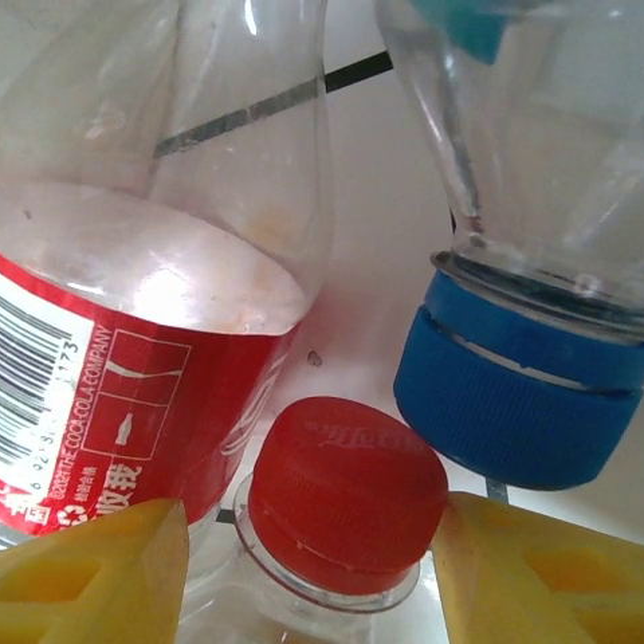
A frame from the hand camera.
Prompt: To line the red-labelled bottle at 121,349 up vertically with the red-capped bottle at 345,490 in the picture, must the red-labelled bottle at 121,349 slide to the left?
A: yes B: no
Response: B

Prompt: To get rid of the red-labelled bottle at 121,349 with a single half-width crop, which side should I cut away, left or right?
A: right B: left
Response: B

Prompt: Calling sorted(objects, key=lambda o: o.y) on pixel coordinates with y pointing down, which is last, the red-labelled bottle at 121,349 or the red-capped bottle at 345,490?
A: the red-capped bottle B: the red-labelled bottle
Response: A

